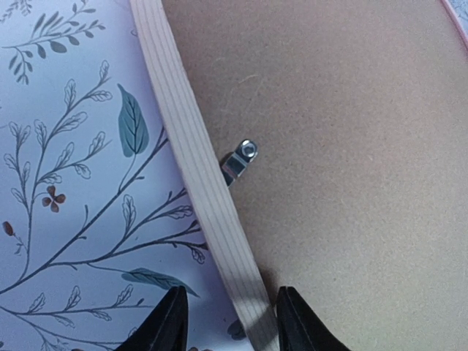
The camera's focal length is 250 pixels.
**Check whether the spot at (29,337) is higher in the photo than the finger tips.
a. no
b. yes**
a

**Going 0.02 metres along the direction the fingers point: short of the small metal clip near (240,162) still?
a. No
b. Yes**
b

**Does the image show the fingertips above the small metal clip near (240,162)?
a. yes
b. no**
b

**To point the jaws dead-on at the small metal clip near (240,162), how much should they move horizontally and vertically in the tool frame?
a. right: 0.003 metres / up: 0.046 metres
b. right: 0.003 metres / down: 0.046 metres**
a

